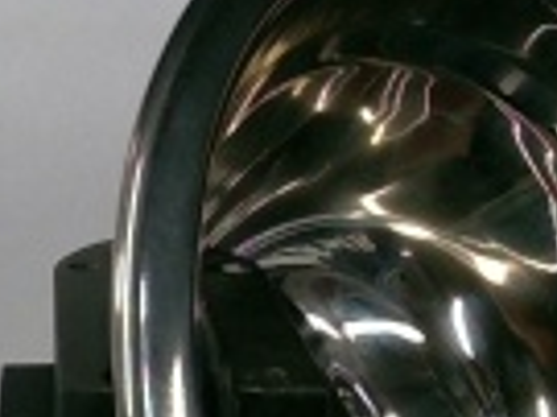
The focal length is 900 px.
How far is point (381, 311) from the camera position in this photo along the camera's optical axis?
0.572ft

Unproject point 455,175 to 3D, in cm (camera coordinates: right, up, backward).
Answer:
(3.1, 0.6, -17.8)

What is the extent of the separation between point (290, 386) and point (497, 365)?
4.27 inches

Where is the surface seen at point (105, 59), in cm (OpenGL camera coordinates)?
(-3.6, 3.1, -18.6)

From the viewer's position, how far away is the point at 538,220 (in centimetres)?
18.2

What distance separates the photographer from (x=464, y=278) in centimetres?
18.0

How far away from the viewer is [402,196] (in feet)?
0.58

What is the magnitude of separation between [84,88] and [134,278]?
4.30 inches

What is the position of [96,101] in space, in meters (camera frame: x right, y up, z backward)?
(-0.037, 0.022, -0.181)

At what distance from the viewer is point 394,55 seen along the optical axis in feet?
0.53

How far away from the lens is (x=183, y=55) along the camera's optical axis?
9.2 cm

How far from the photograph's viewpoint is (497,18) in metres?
0.16

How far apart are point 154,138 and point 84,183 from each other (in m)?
0.09

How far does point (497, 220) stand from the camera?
0.18 meters

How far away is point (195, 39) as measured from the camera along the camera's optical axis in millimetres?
94
